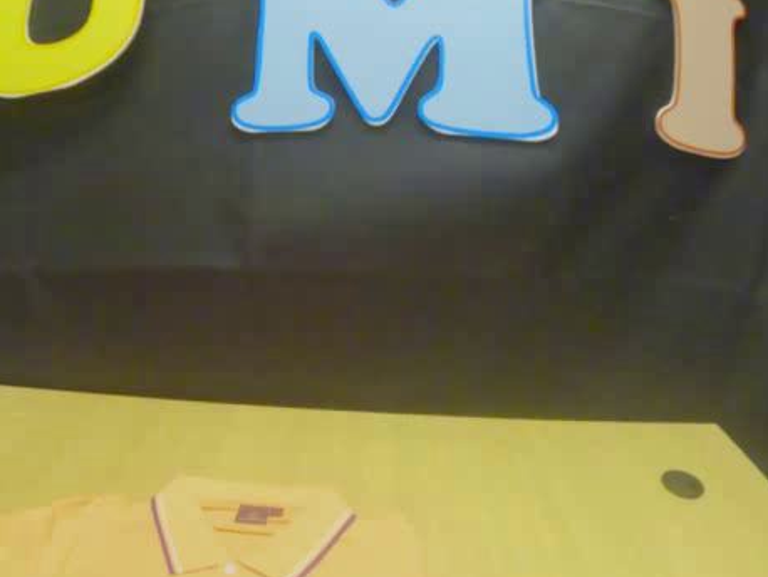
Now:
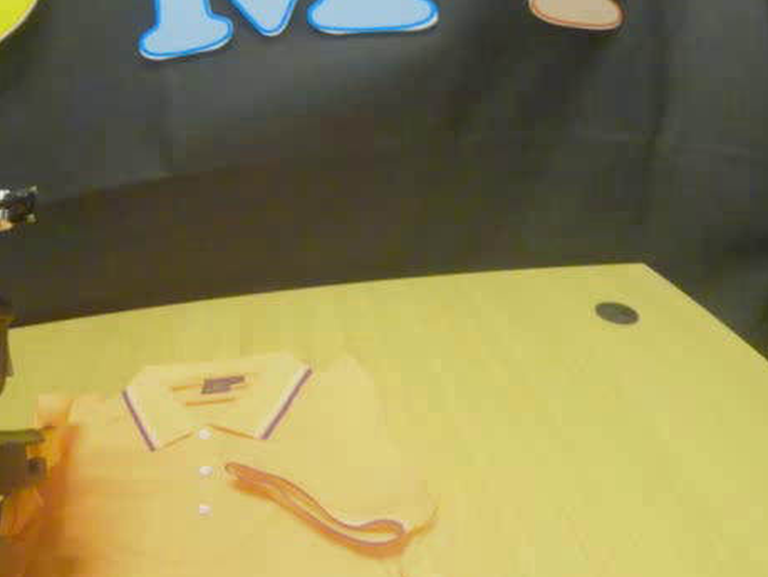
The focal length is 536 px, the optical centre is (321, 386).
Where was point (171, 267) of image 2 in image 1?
[229, 363]
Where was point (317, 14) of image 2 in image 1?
[428, 107]
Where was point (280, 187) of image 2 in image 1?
[359, 297]
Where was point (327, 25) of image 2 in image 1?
[437, 122]
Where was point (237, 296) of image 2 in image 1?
[291, 404]
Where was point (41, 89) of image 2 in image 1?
[123, 144]
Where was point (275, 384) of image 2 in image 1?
[315, 526]
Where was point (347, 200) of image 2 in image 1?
[427, 322]
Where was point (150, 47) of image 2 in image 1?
[242, 116]
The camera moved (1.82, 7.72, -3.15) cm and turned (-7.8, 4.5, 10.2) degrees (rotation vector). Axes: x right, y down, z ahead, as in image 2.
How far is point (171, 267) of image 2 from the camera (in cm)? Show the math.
Same point in image 1: (229, 363)
Lens distortion: too large to triangulate
Depth ≈ 63.3 cm
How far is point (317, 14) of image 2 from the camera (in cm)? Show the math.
Same point in image 1: (428, 107)
Lens distortion: too large to triangulate
Depth ≈ 47.7 cm
